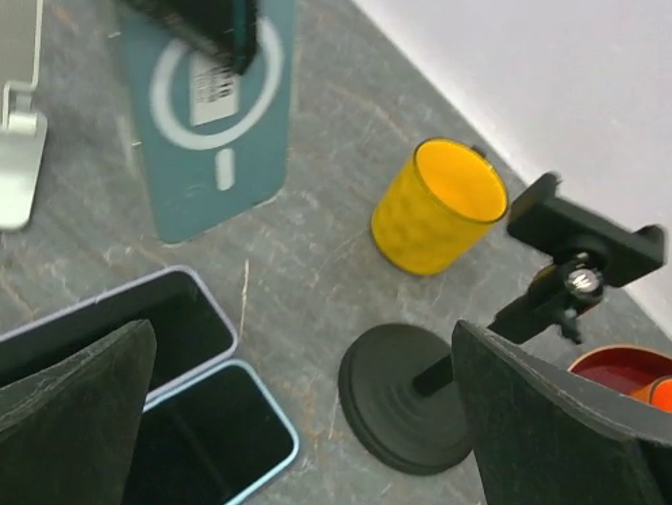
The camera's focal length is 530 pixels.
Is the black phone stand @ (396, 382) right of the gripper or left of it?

Right

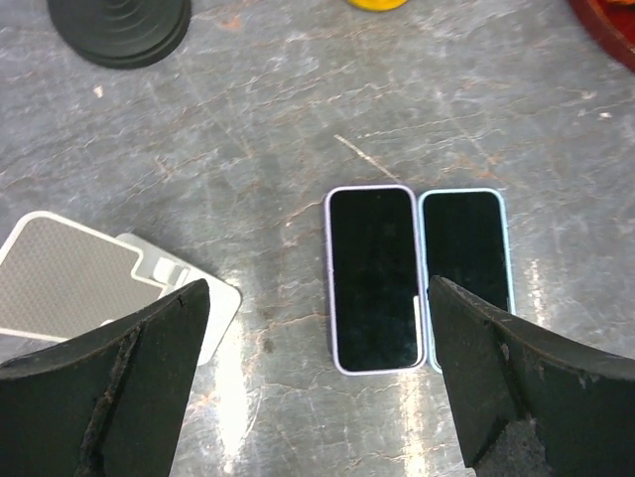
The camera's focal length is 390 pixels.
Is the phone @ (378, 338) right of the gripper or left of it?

Right

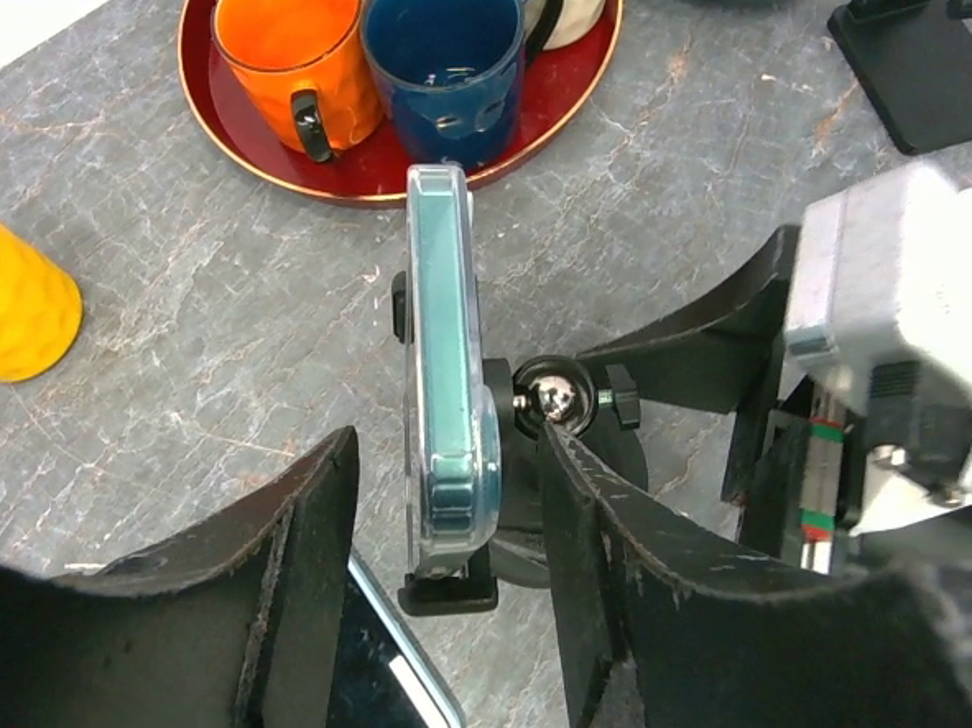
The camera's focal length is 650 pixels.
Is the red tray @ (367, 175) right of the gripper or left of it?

Left

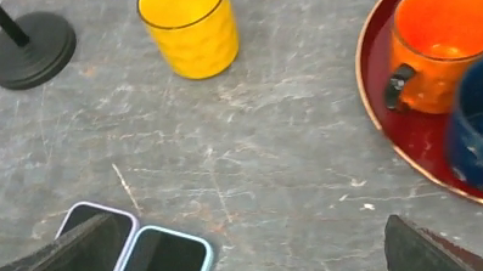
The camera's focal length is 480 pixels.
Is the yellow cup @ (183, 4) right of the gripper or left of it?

Left

